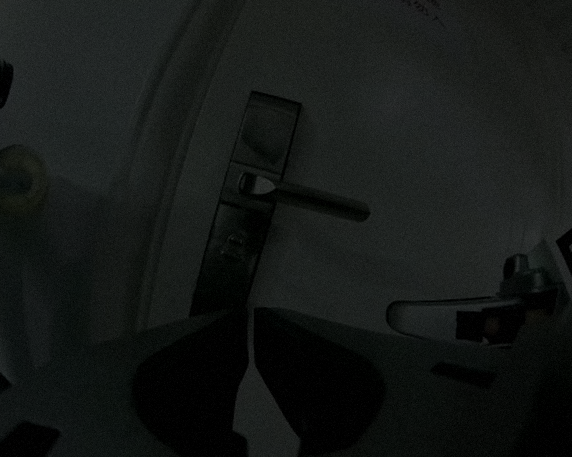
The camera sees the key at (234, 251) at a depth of 0.237 metres.
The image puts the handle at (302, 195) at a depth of 0.186 metres.
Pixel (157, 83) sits 0.213 metres from the camera.
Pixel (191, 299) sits 0.241 metres from the camera.
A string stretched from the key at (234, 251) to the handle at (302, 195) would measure 0.109 metres.
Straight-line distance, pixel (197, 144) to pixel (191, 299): 0.205 metres.
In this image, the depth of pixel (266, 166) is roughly 0.232 metres.
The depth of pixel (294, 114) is 0.234 metres.
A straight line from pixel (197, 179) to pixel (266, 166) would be 0.089 metres long.
